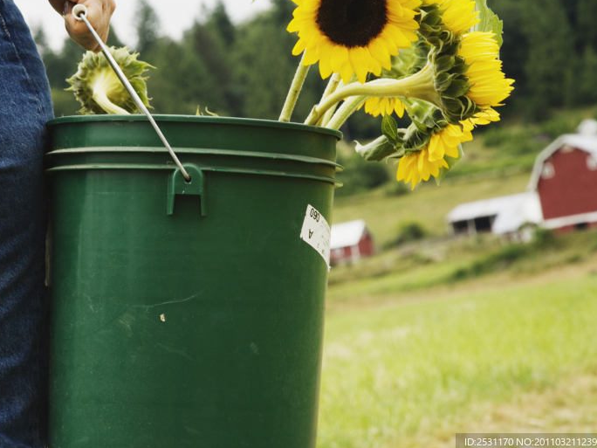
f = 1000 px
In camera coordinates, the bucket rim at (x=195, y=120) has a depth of 99.4 centimeters.
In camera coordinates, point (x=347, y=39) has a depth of 104.3 centimeters.
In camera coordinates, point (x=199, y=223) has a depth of 99.6 centimeters.
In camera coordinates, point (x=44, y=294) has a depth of 106.4 centimeters.
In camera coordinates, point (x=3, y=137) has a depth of 98.3 centimeters.
